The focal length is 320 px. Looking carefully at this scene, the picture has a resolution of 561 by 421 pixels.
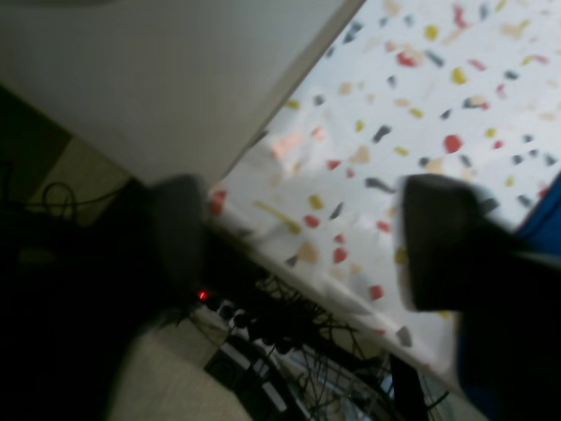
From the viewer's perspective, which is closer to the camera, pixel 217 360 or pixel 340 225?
pixel 340 225

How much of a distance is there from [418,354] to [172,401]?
2.912 feet

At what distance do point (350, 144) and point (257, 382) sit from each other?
828 millimetres

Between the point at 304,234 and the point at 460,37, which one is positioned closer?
the point at 304,234

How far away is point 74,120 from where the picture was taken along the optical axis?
0.649 feet

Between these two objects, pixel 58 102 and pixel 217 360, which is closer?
pixel 58 102

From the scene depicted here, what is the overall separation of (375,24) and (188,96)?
0.436 ft

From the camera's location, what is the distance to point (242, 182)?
17.9 cm

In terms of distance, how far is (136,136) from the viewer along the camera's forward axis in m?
0.199

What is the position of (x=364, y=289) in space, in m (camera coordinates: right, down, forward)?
(0.046, 0.043, 0.168)

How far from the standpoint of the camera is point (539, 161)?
205mm

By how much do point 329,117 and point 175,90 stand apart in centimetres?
9.8

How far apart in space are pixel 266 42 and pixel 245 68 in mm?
24

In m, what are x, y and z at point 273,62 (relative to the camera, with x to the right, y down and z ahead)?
(-0.004, -0.099, 0.214)

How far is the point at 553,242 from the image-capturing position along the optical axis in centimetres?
19.2

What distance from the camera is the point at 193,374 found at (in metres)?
0.868

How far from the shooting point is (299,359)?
861 millimetres

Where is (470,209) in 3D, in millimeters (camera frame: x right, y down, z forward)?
(43, 0, 68)

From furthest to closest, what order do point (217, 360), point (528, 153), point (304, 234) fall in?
1. point (217, 360)
2. point (528, 153)
3. point (304, 234)

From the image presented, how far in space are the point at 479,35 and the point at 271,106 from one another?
16.4 cm

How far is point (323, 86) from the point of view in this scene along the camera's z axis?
196 mm

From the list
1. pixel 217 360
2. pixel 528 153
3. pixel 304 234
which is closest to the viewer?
pixel 304 234

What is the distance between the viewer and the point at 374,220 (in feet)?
0.630
